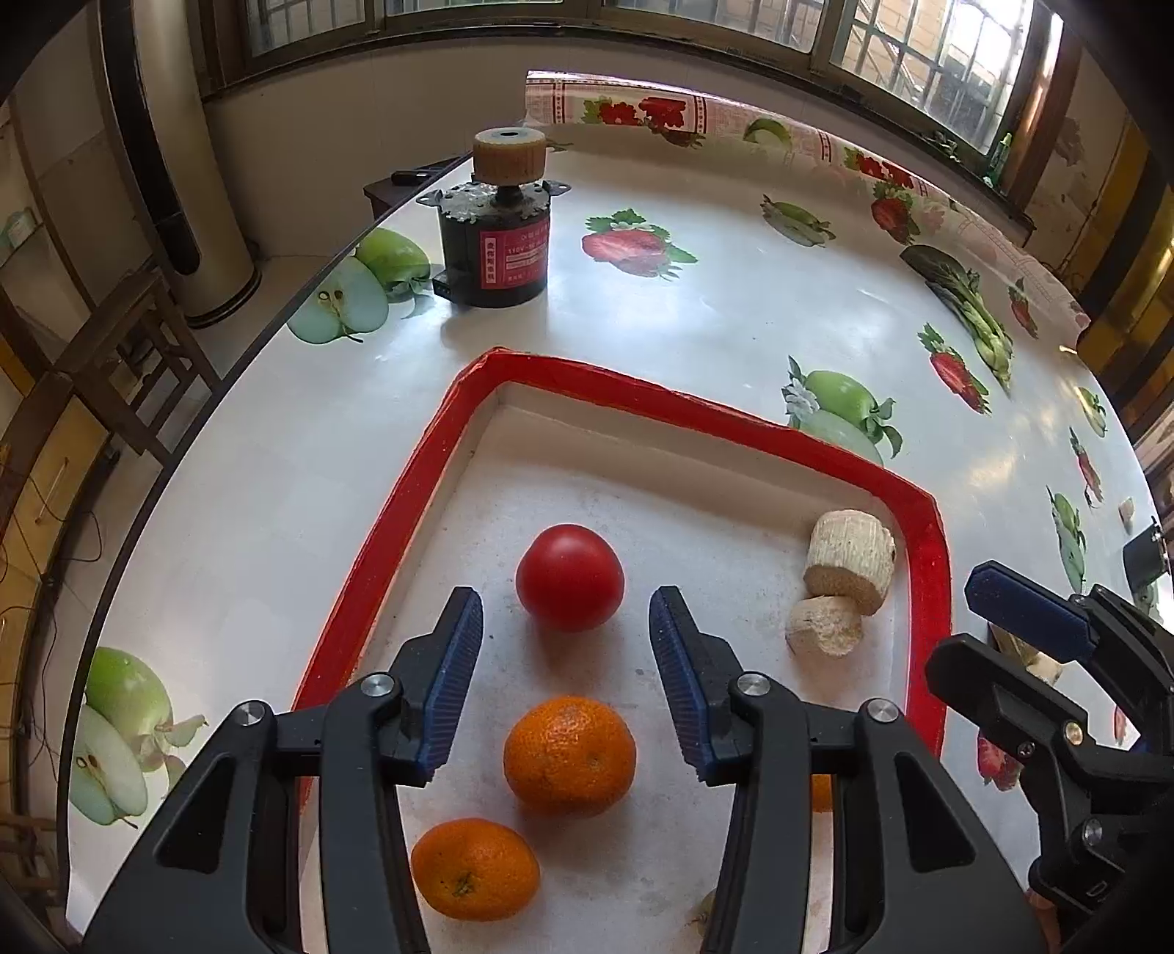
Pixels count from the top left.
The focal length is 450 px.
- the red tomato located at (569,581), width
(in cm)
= 3.2
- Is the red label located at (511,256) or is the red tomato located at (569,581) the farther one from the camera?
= red label
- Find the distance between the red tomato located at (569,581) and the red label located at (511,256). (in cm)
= 15.9
